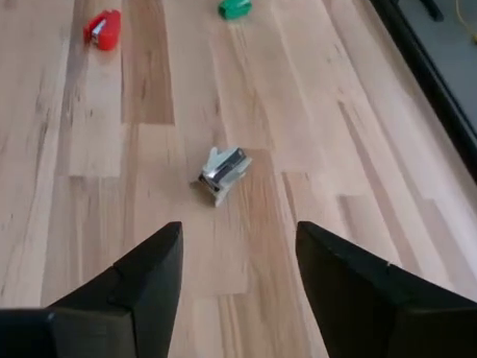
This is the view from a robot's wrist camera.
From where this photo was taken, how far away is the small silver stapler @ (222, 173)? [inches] 9.6 inches
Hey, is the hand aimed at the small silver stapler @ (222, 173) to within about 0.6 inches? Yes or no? no
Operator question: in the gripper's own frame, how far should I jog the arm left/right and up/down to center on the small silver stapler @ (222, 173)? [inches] 0.2 inches to the left / 1.1 inches down
